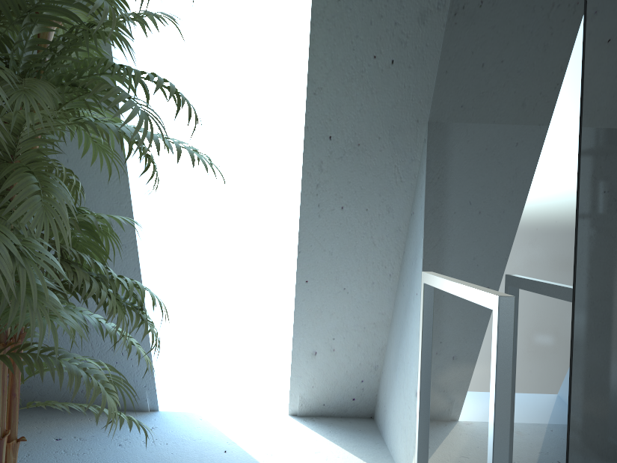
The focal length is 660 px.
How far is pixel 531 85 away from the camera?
4.64ft

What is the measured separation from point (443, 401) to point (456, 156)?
0.74 m

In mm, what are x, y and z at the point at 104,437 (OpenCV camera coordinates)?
(-911, 922, 2922)

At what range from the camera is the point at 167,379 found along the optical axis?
362 cm

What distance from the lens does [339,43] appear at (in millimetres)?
2218

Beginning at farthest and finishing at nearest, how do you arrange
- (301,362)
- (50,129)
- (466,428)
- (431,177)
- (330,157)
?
1. (301,362)
2. (330,157)
3. (431,177)
4. (466,428)
5. (50,129)

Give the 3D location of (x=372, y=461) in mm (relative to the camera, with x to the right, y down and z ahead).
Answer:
(266, 963, 2787)

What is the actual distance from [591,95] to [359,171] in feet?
2.78

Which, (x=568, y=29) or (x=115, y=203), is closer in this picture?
(x=568, y=29)

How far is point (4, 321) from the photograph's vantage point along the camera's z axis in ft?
4.05

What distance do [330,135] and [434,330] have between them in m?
0.79

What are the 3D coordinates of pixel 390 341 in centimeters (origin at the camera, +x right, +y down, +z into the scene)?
(37, 50, 301)

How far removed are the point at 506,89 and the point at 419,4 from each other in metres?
0.71

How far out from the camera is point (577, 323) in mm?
2431

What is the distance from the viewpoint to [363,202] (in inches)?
103

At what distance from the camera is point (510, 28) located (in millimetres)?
1556

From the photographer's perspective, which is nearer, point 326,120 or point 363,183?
point 326,120

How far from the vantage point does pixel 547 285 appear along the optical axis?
50.8 inches

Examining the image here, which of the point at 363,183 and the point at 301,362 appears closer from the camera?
the point at 363,183

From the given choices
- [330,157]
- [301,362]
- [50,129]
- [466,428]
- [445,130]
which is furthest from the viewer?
[301,362]

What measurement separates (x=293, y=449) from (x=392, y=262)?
927 millimetres

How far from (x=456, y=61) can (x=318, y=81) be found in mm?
494

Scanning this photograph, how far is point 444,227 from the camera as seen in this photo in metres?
2.10
